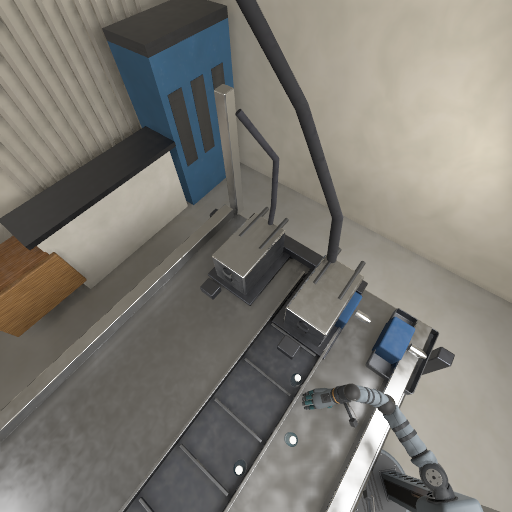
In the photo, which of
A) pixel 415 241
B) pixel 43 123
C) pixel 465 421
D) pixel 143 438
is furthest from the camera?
pixel 415 241

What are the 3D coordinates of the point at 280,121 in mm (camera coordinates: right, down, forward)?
(256, -1406, 2892)

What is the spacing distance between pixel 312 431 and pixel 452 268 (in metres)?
2.337

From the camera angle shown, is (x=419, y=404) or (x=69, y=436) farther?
(x=419, y=404)

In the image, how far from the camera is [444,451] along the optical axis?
2079 millimetres

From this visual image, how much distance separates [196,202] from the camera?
3416 mm

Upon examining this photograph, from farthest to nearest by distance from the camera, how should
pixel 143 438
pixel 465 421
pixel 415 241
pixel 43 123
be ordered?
pixel 415 241
pixel 43 123
pixel 465 421
pixel 143 438

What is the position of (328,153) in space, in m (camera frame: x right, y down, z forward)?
(0.733, -1.036, 2.796)

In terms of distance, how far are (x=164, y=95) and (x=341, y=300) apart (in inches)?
84.61

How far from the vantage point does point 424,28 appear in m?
1.711

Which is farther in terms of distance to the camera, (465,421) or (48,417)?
(465,421)

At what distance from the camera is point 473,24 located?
1572 millimetres

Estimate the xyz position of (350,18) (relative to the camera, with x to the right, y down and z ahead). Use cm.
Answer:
(65.2, -163.8, 190.8)

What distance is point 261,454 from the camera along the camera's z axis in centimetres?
135.8

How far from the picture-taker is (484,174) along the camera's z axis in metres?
2.060

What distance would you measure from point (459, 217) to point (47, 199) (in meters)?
3.484

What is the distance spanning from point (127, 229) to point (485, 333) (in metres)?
3.552

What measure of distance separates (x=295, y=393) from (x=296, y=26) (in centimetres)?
262.9

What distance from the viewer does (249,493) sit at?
132.4 centimetres

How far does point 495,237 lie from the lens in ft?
7.662

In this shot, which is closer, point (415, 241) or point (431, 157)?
point (431, 157)

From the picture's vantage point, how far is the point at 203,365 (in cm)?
163.1

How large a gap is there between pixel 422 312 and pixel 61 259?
10.782 ft
